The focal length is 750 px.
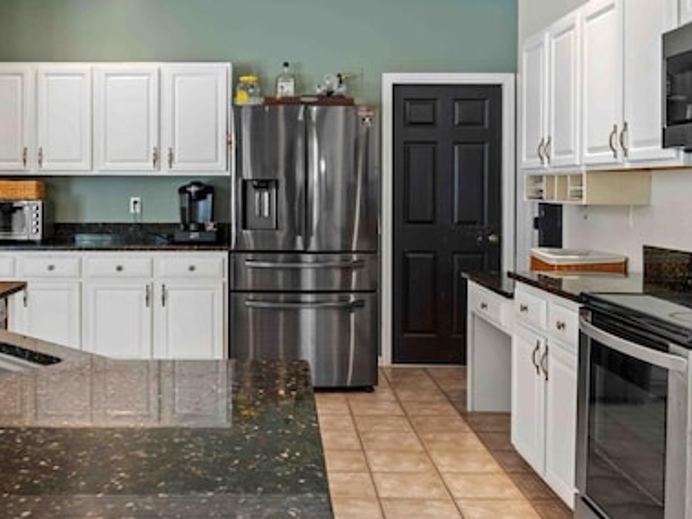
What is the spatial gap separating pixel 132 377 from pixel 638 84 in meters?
2.35

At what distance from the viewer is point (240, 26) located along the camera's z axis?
5141 mm

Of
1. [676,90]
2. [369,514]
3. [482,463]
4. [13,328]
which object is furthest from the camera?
[13,328]

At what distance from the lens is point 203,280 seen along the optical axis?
4.67 meters

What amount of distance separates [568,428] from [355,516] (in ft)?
2.91

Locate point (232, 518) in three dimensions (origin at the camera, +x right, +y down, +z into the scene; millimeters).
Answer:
(-120, 271, 795)

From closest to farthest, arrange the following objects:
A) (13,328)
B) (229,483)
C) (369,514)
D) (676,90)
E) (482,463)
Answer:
(229,483), (676,90), (369,514), (482,463), (13,328)

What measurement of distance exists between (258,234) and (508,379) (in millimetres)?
1712

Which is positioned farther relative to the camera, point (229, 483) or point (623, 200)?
point (623, 200)

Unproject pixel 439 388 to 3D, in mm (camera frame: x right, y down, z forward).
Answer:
(589, 824, 4956)

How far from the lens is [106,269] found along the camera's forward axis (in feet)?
15.1

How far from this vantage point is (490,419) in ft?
14.3

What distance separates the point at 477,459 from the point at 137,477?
3.03 metres

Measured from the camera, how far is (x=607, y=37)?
10.4 ft

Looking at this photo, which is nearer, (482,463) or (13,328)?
(482,463)

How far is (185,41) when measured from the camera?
510cm

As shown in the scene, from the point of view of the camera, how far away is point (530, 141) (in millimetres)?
4027

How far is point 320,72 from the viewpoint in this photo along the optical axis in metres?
5.26

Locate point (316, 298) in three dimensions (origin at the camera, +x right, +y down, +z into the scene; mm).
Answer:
(-190, 245, 4736)

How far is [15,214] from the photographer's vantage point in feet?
15.5

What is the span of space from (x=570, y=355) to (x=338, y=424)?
163 centimetres

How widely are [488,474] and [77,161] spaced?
3.19 meters

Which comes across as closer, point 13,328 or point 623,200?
point 623,200
